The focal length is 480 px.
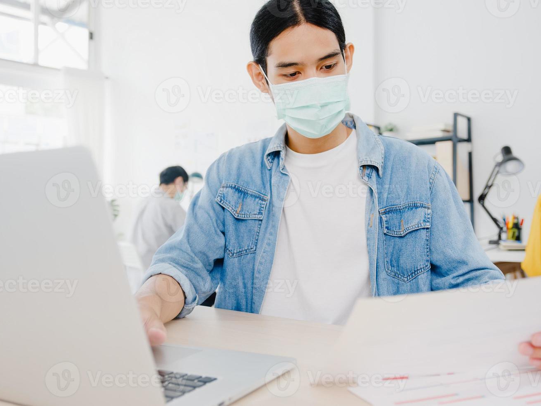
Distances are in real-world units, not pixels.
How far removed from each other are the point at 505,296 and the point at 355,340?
0.16 m

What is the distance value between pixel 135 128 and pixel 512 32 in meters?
3.88

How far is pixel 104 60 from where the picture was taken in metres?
5.70

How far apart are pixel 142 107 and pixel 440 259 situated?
15.8 feet

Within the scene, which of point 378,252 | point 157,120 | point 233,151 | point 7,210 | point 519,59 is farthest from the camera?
point 157,120

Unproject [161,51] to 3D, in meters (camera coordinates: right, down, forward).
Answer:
(-1.19, -1.65, 5.20)

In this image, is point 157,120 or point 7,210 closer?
point 7,210

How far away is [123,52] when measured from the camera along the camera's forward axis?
5.54 meters

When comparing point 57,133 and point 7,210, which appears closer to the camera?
point 7,210

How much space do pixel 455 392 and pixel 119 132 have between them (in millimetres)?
5549

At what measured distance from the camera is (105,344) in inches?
19.3

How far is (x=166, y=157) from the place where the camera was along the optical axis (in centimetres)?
522

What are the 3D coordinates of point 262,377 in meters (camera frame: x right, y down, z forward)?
(-0.01, 0.23, 0.64)

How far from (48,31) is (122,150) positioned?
152 centimetres

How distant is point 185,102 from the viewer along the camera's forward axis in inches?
198

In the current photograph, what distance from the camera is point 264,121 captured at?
443cm

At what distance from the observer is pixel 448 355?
1.89 feet

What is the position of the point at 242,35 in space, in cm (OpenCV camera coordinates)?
(-27, -160, 458)

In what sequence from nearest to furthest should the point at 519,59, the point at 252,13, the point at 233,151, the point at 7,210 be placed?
1. the point at 7,210
2. the point at 233,151
3. the point at 519,59
4. the point at 252,13

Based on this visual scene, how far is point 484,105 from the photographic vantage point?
3475 millimetres

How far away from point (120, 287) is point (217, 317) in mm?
619

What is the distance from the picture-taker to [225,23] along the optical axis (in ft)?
15.4

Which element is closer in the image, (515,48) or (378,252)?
(378,252)
